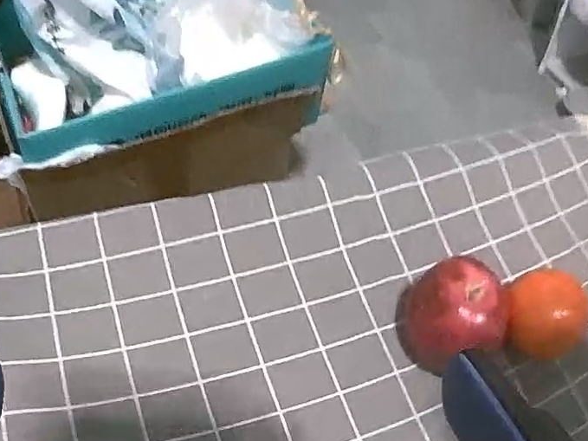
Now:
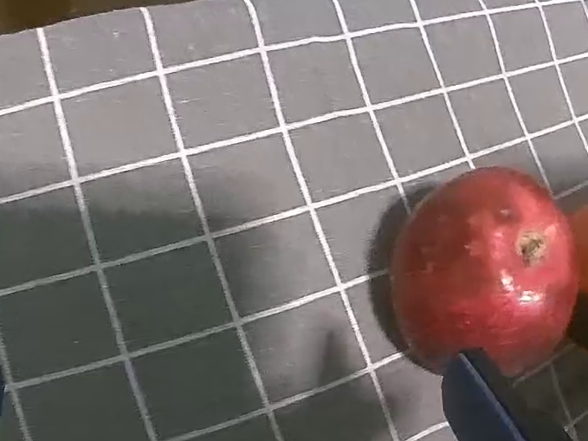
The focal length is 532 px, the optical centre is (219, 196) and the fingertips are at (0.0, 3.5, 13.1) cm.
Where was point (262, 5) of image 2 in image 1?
[328, 179]
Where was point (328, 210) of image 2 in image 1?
[369, 290]
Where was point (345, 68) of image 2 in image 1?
[376, 212]
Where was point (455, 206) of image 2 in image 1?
[432, 274]
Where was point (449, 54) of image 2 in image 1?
[438, 198]
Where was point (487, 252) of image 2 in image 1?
[449, 296]
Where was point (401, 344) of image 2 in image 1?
[414, 359]
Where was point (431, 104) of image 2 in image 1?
[428, 229]
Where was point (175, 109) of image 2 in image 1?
[284, 239]
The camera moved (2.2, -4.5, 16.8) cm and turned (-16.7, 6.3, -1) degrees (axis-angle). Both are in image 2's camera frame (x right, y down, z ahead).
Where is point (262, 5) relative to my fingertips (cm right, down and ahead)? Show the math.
Match in image 1: (328, 179)
Lens distortion: too large to triangulate
Estimated depth ≈ 20.6 cm
Right of the camera ≈ 1.8 cm
Down from the camera ≈ -7.8 cm
From the fingertips = (right, down, depth) - fingertips = (1.8, -7.8, 20.6) - (0.0, 3.5, 13.1) = (1.8, -11.3, 7.5) cm
Is that point where the fingertips would close? no
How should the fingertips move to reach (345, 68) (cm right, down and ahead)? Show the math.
Match in image 1: (376, 212)
Lens distortion: too large to triangulate
Estimated depth ≈ 21.4 cm
Right of the camera ≈ 5.3 cm
Down from the camera ≈ -5.4 cm
From the fingertips = (right, down, depth) - fingertips = (5.3, -5.4, 21.4) - (0.0, 3.5, 13.1) = (5.3, -8.9, 8.3) cm
Is that point where the fingertips would close? no
